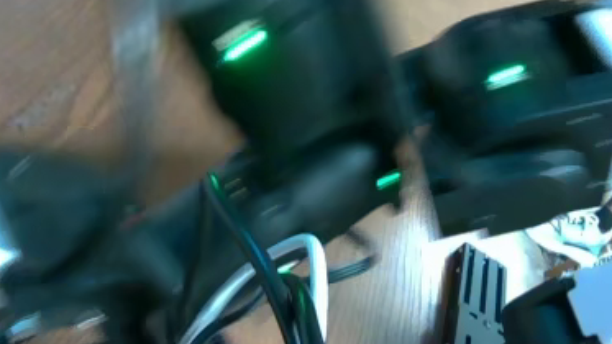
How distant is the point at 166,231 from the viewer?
196 mm

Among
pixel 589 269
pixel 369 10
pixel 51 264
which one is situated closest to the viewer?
pixel 51 264

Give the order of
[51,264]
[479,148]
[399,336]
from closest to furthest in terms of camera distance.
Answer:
[51,264] < [479,148] < [399,336]

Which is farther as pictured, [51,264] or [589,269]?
[589,269]

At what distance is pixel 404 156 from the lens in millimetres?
199

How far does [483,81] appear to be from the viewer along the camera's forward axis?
0.629 feet

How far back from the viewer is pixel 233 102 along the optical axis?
173 mm

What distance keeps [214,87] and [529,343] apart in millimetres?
310

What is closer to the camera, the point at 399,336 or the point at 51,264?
the point at 51,264

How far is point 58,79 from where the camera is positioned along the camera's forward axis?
0.512 metres

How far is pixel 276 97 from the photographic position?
0.172m

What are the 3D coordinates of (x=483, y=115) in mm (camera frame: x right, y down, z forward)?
(61, -19, 184)

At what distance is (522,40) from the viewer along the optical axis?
20.0 centimetres

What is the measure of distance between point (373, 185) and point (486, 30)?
0.240 feet

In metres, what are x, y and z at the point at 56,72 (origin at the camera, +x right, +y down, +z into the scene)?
(-0.238, -0.094, 0.515)

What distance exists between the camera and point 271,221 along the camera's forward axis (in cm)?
20.1

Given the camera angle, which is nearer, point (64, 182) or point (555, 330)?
point (64, 182)

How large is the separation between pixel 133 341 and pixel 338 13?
0.427 feet

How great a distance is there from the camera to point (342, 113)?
188 millimetres

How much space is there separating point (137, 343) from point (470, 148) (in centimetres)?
13.6

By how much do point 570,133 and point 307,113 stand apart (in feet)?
0.295

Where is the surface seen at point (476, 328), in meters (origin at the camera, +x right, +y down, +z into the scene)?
(0.167, 0.154, 0.511)
